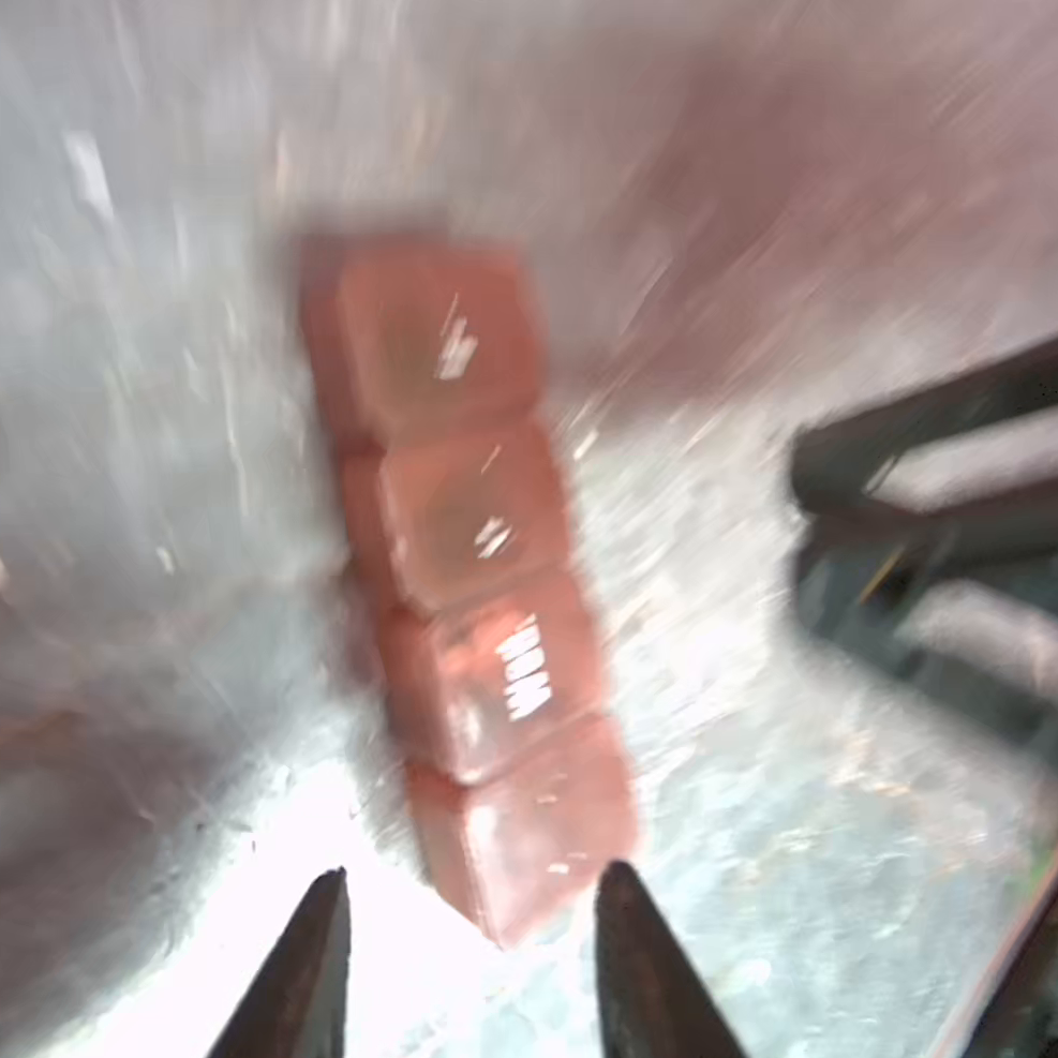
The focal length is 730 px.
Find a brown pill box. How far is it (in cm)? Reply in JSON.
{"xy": [492, 670], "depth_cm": 12.8}
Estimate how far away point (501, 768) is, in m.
0.128
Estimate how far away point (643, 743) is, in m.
0.184
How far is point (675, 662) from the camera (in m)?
0.192
